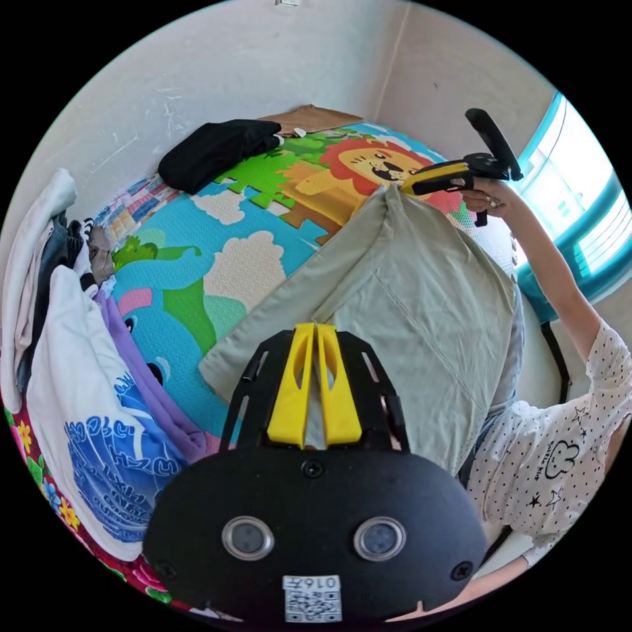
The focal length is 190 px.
Input: Given 20 centimeters, is the point at column 334, row 243 nearer the camera than that?
Output: no
Input: Quick one: the point at column 352, row 408 or the point at column 313, row 270, which is farther out from the camera?
Output: the point at column 313, row 270
Input: Compute the depth of the point at column 372, row 294 in camera coordinates.
Output: 25.3 centimeters
Input: Checking: how far is the point at column 236, row 345 from my camera right now?
Output: 22.2 centimeters
Input: Out of the point at column 459, row 209 and the point at column 376, row 422, which one is the farther away?
Output: the point at column 459, row 209
